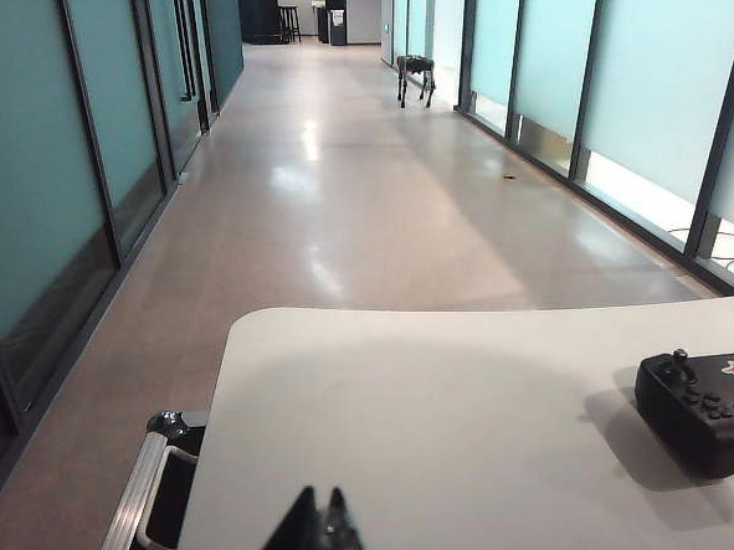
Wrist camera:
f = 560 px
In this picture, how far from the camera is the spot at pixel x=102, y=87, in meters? About 2.292 meters from the camera.
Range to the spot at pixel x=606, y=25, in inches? It's 118.5 inches away.
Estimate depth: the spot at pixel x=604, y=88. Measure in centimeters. The camera is 307.5 centimeters from the spot at pixel x=604, y=88.
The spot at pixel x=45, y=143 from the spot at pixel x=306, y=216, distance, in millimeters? Just about 1497 millimeters.
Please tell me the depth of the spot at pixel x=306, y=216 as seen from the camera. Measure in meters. It's roughly 3.086 meters from the lens.
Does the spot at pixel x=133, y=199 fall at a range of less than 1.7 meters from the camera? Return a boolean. False
